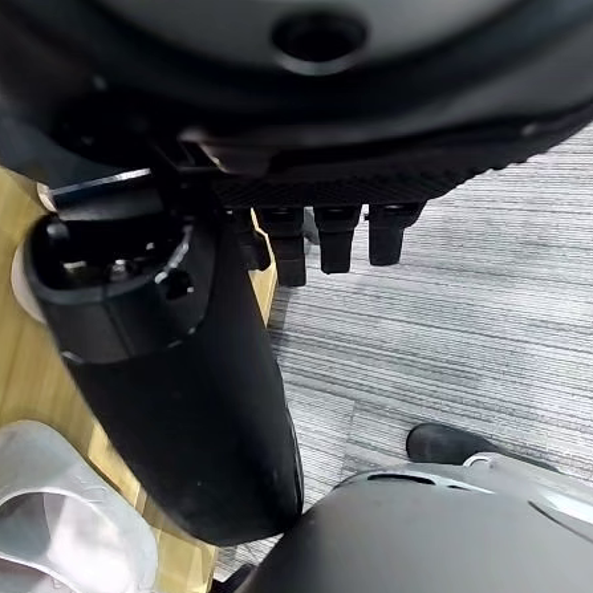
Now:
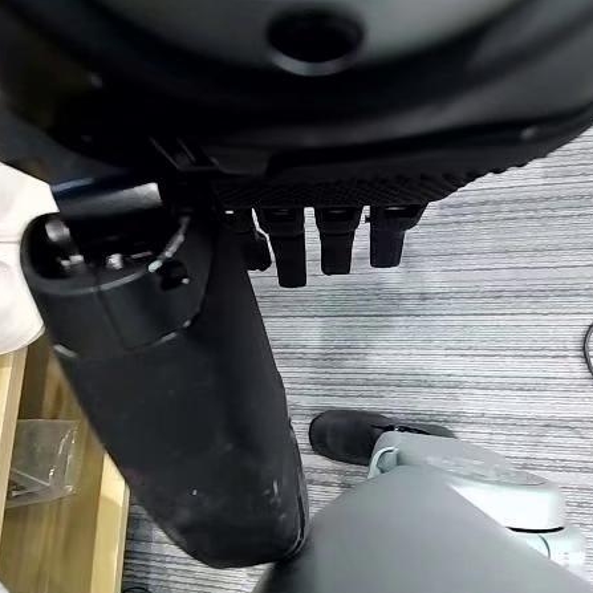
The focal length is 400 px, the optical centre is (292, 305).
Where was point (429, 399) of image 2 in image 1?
[543, 439]
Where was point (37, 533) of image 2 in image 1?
hidden
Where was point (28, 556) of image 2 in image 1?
hidden
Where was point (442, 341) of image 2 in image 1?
[572, 381]
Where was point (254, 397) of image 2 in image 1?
on the gripper
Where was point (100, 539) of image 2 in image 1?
hidden
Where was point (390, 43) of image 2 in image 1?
on the gripper
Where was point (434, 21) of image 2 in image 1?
on the gripper
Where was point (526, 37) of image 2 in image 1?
on the gripper
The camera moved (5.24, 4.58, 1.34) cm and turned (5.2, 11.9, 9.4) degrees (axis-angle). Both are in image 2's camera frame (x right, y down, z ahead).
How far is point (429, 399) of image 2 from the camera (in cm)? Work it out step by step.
In image 1: (543, 439)
Lens distortion: small
Corrected for the turn = (543, 439) rotated by (-5.2, -11.9, -9.4) degrees = (464, 430)
Shift in x = 464 − 429 = 35 px
Pixels from centre = 464 − 292 = 172 px
Depth = (focal length × move right − pixels from centre × move ahead) ÷ shift = (400 × 5.24 − 172 × 1.34) ÷ 35 = (2096 − 230.48) ÷ 35 = 1865.52 ÷ 35 = 53.3 cm
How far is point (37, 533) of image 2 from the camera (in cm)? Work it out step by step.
In image 1: hidden, so can't triangulate
Estimated depth ≈ 46.6 cm
